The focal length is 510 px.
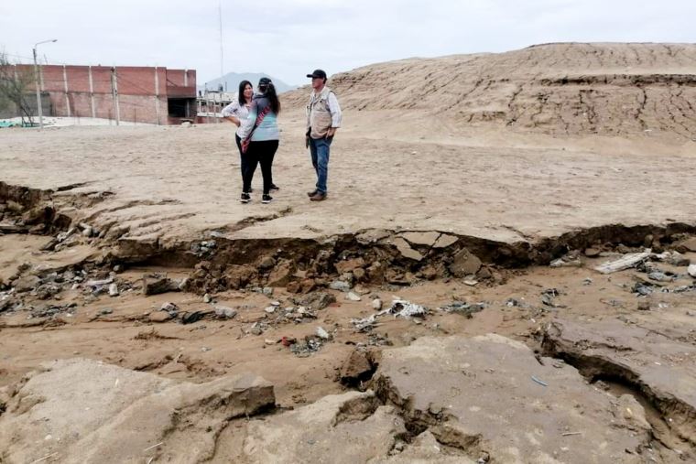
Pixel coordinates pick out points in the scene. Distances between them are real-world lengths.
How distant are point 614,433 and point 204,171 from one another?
6524 mm

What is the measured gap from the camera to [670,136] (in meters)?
11.9

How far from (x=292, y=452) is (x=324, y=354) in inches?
39.9

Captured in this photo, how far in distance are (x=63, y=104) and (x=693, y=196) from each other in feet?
129

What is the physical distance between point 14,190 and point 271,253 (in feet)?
13.6

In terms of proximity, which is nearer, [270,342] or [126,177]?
[270,342]

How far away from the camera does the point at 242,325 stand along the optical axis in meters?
3.56

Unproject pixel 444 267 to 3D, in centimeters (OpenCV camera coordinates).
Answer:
(83, 31, 433)

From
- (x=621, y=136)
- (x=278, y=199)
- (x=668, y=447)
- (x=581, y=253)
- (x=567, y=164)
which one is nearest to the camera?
(x=668, y=447)

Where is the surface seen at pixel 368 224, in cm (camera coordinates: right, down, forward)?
(19, -7, 474)

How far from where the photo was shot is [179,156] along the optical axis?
30.1 ft

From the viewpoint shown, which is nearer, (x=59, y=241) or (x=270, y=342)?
(x=270, y=342)

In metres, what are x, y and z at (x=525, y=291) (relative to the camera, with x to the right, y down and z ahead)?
(1.43, 0.48, 4.06)

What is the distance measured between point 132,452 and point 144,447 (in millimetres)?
47

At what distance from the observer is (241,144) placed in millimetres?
5703

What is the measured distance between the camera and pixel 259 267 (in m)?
4.27

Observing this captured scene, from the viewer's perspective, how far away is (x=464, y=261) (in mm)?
4312

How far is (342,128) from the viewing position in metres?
14.9

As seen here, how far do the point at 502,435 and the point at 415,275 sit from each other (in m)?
2.12

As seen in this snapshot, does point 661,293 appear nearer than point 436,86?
Yes

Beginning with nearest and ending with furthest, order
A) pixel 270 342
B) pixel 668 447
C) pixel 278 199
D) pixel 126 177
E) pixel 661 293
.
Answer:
pixel 668 447 → pixel 270 342 → pixel 661 293 → pixel 278 199 → pixel 126 177

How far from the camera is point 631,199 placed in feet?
20.0

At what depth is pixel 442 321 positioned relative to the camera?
3529 mm
